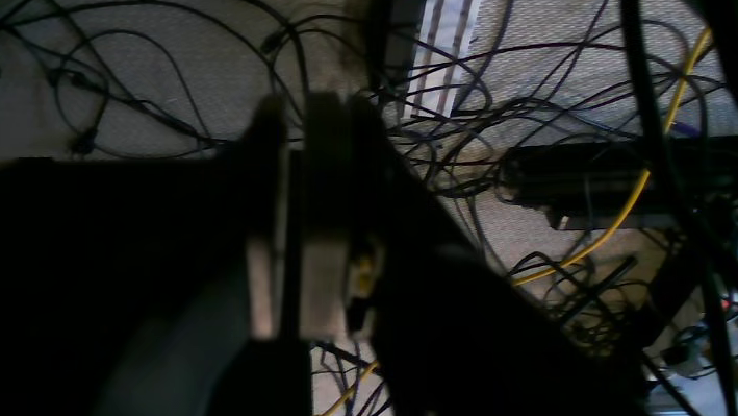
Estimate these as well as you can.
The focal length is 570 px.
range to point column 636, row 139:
86.1 cm
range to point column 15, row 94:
71.8 cm
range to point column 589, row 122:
83.1 cm
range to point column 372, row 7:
67.3 cm
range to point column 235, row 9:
66.3 cm
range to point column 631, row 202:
85.6 cm
